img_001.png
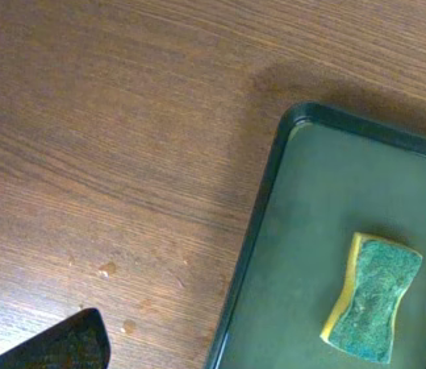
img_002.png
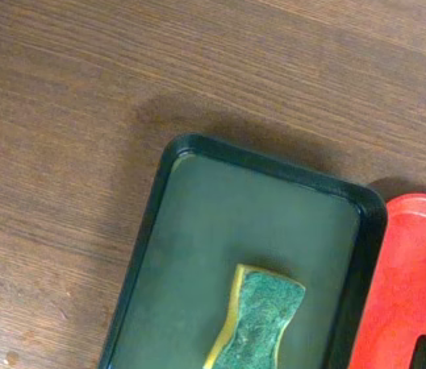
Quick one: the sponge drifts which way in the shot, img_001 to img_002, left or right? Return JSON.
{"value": "left"}
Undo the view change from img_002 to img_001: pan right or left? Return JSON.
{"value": "right"}
